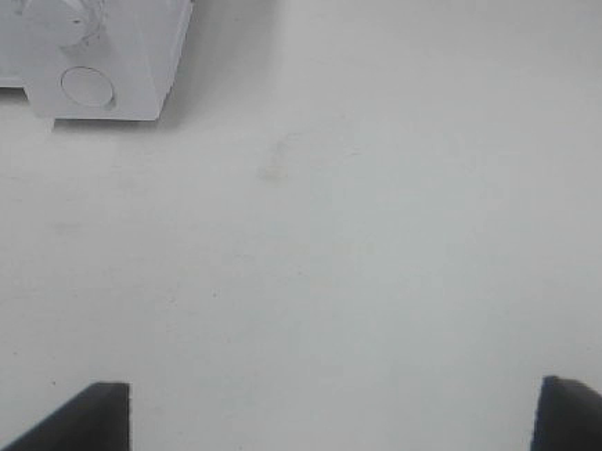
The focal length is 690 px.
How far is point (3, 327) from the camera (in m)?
0.41
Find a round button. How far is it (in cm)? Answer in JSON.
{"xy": [87, 86], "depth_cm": 48.9}
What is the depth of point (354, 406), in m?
0.38
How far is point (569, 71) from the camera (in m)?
0.59
